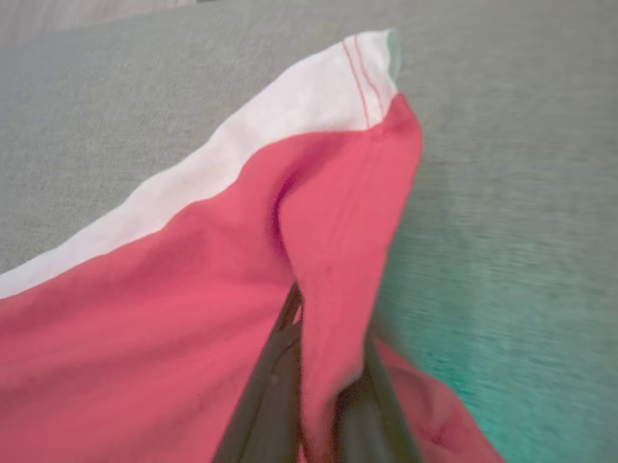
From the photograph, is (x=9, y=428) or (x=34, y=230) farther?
(x=34, y=230)

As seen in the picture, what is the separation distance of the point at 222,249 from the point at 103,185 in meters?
0.101

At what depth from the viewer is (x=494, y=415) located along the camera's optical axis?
0.094m

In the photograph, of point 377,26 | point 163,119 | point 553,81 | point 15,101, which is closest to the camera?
point 553,81

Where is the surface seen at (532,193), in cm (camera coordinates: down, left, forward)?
(-1.3, -7.9, 11.1)

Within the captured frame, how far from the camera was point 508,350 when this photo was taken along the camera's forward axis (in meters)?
0.099

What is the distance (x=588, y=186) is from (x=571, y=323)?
0.048 meters

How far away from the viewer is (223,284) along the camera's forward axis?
127 millimetres

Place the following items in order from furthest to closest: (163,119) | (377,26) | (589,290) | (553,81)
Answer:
(163,119), (377,26), (553,81), (589,290)

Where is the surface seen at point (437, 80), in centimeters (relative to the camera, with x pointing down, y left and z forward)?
(-6.4, -5.5, 13.8)

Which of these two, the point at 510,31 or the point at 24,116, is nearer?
the point at 510,31

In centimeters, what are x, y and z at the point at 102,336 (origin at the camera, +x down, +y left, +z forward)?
(4.4, 8.7, 13.0)

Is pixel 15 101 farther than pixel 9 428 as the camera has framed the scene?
Yes

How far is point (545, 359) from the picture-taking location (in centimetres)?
9.5

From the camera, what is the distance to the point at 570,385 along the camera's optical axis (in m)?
0.091

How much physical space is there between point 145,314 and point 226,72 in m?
0.132

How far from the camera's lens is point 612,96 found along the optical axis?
115 millimetres

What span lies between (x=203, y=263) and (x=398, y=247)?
0.256 feet

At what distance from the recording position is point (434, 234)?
11.7 cm

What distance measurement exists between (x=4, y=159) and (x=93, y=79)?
0.285ft

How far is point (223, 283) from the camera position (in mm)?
127

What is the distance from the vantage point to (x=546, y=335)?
0.318 ft

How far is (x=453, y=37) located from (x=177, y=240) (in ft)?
0.488
